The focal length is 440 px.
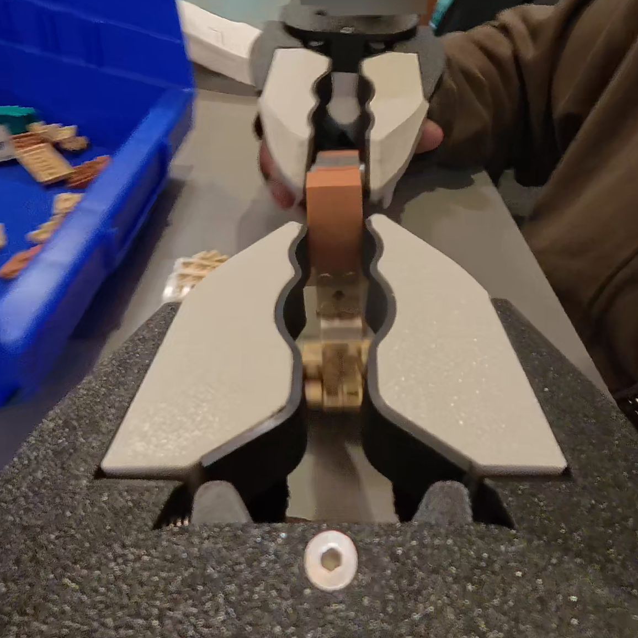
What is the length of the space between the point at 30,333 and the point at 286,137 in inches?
4.29

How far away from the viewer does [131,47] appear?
241mm

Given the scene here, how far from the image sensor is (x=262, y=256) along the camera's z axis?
0.108 meters

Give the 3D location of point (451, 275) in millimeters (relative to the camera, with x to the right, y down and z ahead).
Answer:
(30, -11, 100)

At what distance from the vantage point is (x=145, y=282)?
0.223 m

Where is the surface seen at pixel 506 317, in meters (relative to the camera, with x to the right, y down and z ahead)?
(0.038, -0.001, 0.089)

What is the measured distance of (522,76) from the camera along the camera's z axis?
36.7 cm

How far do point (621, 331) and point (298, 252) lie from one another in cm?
26.4

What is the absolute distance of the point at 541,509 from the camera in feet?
0.201

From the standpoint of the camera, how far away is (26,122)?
26.2cm

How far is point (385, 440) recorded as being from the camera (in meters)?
0.074

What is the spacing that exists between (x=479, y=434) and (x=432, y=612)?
2.7 centimetres

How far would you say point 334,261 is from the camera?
136mm

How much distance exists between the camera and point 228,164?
308 mm

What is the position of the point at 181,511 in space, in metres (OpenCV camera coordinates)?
(-0.019, 0.026, 0.068)
